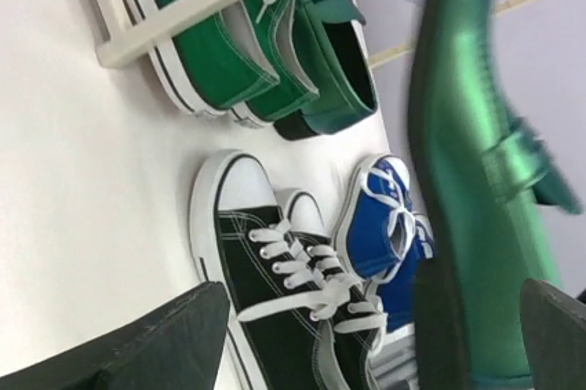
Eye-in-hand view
**With a left-right mirroring error, which side of the gripper would the glossy dark green loafer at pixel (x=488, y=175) show up on in the camera image, left or right?**
Left

**Which side of the image centre is crowded by the glossy dark green loafer, left or right?**
Right

